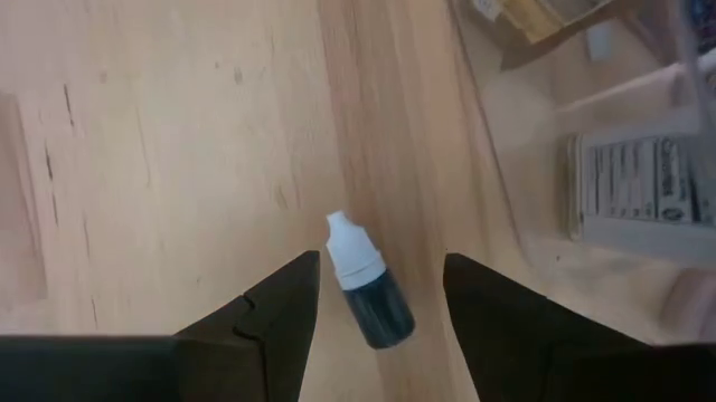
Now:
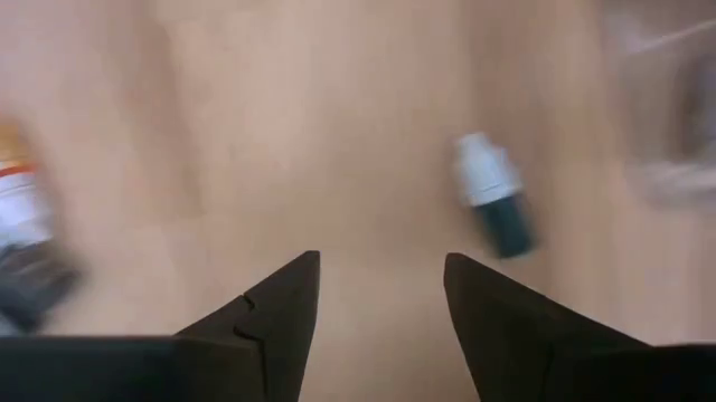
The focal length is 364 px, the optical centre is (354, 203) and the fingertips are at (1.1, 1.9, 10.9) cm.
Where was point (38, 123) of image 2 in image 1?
out of view
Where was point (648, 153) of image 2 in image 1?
[533, 228]
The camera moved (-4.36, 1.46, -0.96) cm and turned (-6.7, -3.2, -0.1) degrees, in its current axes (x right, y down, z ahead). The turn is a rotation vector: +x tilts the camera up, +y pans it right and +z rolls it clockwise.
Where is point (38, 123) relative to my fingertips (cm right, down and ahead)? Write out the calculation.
In image 1: out of view, so can't triangulate
Depth by eye ≈ 14.0 cm
Right of the camera = (x − centre x) × depth ÷ focal length = (38 − 354) × 14.0 ÷ 364 = -12.2 cm
Down from the camera = (y − centre y) × depth ÷ focal length = (123 − 203) × 14.0 ÷ 364 = -3.1 cm
Offset = (right, down, depth) − fingertips = (-12.2, -3.1, 14.0) − (1.1, 1.9, 10.9) = (-13.3, -5.0, 3.1) cm
Is that point where the fingertips would close? no
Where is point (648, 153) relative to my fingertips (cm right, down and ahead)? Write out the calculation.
In image 1: (533, 228)
Lens distortion: small
Corrected for the turn = (533, 228) rotated by (6.7, 3.2, 0.1) degrees = (559, 186)
Disparity in x = 559 − 648 = -89 px
Pixels from centre = 559 − 354 = 205 px
Depth = (focal length × move right − pixels from centre × move ahead) ÷ disparity = (364 × (-4.36) − 205 × (-0.96)) ÷ (-89) = (-1587.04 − (-196.8)) ÷ (-89) = -1390.24 ÷ (-89) = 15.6 cm
Right of the camera ≈ 12.8 cm
Down from the camera ≈ -2.2 cm
Offset = (right, down, depth) − fingertips = (12.8, -2.2, 15.6) − (1.1, 1.9, 10.9) = (11.7, -4.1, 4.7) cm
Is that point where the fingertips would close? no
